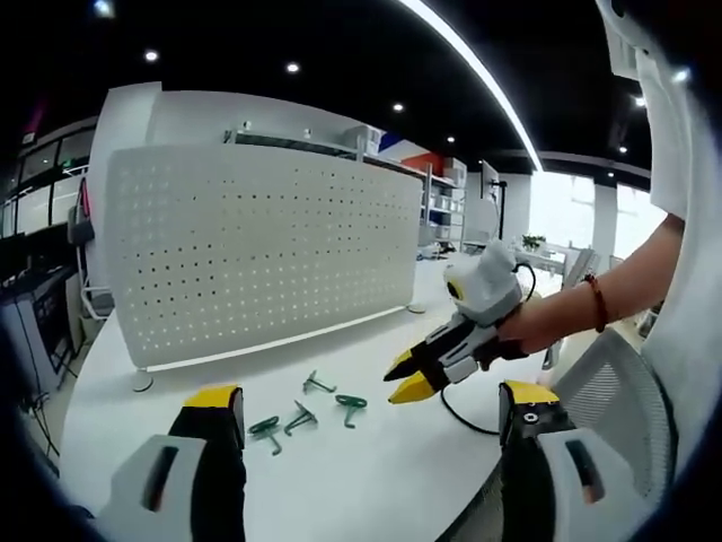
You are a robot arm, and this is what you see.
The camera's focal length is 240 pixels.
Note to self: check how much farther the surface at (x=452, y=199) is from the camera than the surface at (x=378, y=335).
The surface at (x=452, y=199) sits 3884 millimeters further back.
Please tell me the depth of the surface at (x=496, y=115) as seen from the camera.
I'd estimate 2888 millimeters.
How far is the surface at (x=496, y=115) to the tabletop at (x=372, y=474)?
Roughly 4517 millimeters in a straight line.
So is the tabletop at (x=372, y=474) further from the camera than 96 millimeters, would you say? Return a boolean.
true
